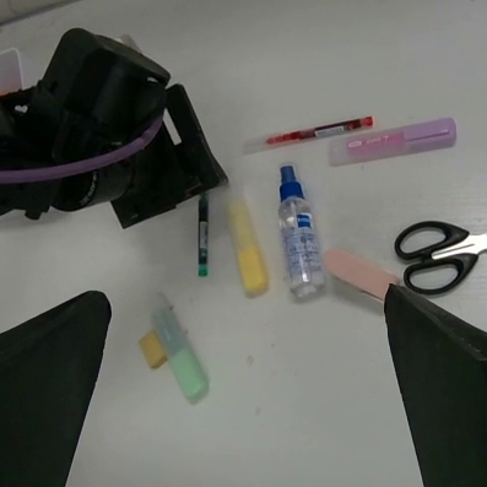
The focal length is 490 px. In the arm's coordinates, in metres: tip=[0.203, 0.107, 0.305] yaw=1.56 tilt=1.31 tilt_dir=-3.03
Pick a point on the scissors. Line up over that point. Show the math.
Scissors: pixel (456, 248)
Where the gripper would land: (406, 388)
Offset right in the picture: about 0.056 m
Offset up in the picture: about 0.109 m
Picture right, in the arm's axes = (cos(yaw), sin(yaw)) = (cos(1.56), sin(1.56)) = (0.011, 1.000)
Picture up, in the arm's axes = (-sin(yaw), cos(yaw)) = (-1.000, 0.011)
Move = offset right * picture right + offset up * picture up = 0.056 * (0.011, 1.000) + 0.109 * (-1.000, 0.011) = (-0.108, 0.057) m
New position = tip + move = (0.203, 0.107) + (-0.108, 0.057) = (0.095, 0.164) m
Distance to move = sqrt((-0.108)^2 + 0.057^2) = 0.122 m
Lined up before moving (within 0.02 m)? 0.122 >= 0.02, so no
